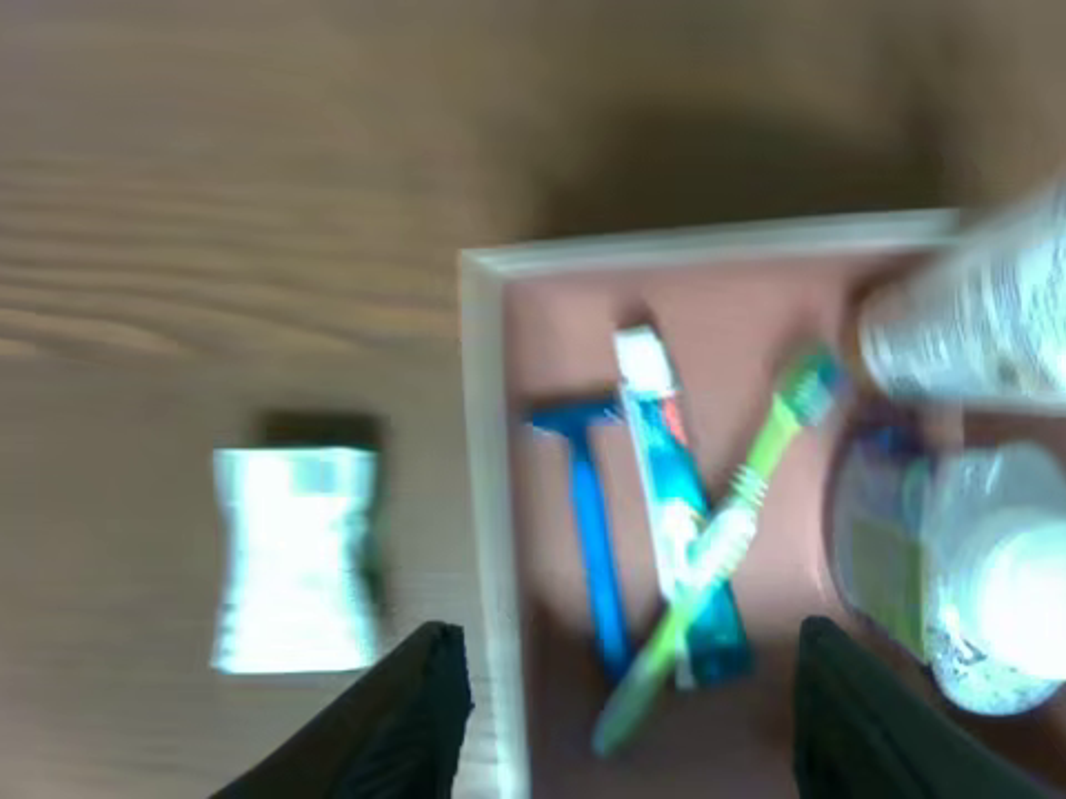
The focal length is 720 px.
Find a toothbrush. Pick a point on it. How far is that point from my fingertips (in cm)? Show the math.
Where the fingertips would meet: pixel (601, 656), depth ≈ 9.5 cm
Toothbrush: pixel (809, 385), depth ≈ 30.2 cm
Ahead = object depth − fingertip depth = 30.2 − 9.5 = 20.7 cm
Right of the fingertips ≈ 8.5 cm
Down from the fingertips ≈ -4.0 cm
Distance = √(ahead² + right² + down²) = √(20.7² + 8.5² + (-4.0)²) = 22.7 cm
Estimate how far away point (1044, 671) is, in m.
0.18
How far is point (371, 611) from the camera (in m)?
0.30
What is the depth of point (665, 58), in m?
0.30
